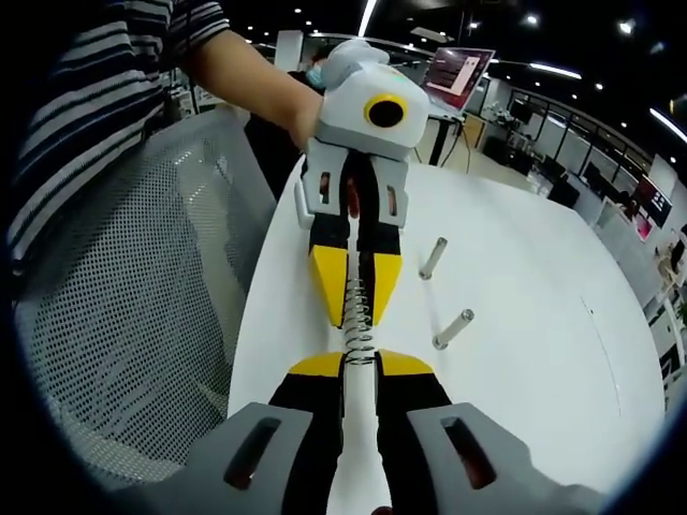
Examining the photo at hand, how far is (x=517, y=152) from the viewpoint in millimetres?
3437

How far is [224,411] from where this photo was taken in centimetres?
15.9

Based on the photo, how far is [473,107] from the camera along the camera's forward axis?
150.69 inches

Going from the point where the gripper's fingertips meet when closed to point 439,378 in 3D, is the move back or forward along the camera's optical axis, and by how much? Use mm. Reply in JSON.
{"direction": "forward", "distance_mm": 52}

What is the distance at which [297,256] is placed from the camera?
266mm

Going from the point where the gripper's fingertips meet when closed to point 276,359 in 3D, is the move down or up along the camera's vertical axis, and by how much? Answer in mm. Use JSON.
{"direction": "down", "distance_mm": 29}

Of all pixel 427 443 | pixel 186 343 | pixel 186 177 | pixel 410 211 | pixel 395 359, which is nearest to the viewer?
pixel 427 443

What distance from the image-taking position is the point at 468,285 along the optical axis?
0.266 meters

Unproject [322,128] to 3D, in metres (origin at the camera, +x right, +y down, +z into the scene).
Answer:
(-0.020, -0.088, 0.139)

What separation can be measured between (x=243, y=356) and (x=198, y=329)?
54 millimetres

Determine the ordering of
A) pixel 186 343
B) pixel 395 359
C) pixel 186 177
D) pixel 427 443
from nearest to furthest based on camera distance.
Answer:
pixel 427 443 → pixel 395 359 → pixel 186 343 → pixel 186 177

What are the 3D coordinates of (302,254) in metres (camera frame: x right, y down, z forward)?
(-0.060, -0.001, 0.270)

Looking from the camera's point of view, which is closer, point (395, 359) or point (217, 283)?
point (395, 359)

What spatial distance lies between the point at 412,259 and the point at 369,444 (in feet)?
0.729

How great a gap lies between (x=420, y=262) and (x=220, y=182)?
0.271m

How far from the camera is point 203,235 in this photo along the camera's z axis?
7.97 inches

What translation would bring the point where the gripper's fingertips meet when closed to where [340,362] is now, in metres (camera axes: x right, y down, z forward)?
(-0.009, -0.012, -0.028)

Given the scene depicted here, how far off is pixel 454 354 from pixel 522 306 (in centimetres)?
15.0

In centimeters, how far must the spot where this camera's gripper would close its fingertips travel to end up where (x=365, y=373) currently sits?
6.6

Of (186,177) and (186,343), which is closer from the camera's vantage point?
(186,343)

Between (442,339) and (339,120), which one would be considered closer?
(339,120)

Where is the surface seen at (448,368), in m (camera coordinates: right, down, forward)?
(0.092, 0.109, 0.185)

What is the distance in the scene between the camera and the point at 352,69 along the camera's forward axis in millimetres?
114

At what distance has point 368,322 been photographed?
0.132m

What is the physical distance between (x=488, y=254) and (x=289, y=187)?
0.359 meters

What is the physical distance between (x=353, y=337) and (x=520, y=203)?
649 millimetres

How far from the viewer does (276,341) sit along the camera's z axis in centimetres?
18.7
